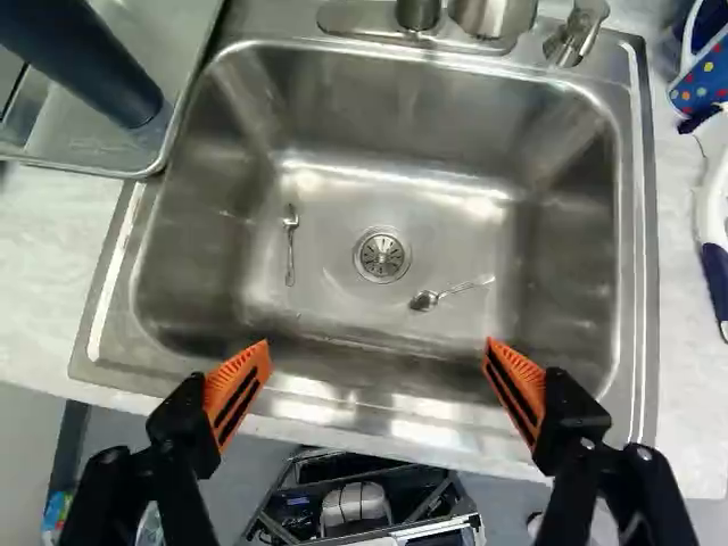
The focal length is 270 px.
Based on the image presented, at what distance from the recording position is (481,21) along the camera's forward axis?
5.75 inches

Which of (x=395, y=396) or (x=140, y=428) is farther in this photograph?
(x=140, y=428)

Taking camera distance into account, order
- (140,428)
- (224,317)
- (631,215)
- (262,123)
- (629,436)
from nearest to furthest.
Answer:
(629,436), (631,215), (224,317), (262,123), (140,428)

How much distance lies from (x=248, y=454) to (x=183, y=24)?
1274 millimetres

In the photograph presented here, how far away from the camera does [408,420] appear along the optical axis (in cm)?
28.6

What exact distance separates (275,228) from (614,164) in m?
0.492

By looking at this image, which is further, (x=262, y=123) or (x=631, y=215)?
(x=262, y=123)

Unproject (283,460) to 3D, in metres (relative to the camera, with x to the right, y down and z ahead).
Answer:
(-0.354, 0.697, 1.067)

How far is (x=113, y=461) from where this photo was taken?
0.322 feet

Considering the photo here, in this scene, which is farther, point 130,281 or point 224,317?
point 224,317

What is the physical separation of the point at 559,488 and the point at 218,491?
4.562 ft

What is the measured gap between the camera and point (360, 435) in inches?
10.87

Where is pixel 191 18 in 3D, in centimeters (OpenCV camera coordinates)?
(-24.4, -35.6, 35.3)

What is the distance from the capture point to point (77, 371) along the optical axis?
29.4 cm

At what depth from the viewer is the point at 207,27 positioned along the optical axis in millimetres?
330

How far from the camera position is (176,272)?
357mm

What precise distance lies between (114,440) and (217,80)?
143.2 centimetres

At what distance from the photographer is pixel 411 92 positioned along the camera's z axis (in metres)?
0.389

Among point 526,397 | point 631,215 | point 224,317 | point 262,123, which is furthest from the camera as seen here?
point 262,123

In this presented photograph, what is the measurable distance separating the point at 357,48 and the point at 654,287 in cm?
46.1

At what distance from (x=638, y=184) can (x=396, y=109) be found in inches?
13.22

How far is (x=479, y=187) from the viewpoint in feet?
1.596

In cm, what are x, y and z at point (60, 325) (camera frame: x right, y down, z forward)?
(-35.7, 4.9, 30.2)
